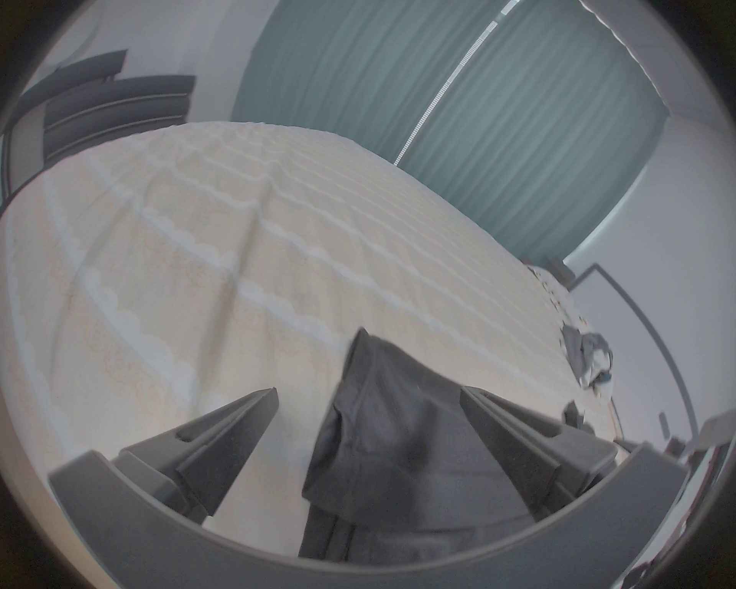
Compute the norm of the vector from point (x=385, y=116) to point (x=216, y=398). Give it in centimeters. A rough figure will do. 173
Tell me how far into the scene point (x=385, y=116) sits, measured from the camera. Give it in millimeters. 1142
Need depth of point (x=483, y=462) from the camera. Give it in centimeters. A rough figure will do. 12
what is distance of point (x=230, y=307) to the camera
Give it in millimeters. 115
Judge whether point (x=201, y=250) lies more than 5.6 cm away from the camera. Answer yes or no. yes
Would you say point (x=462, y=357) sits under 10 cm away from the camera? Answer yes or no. no
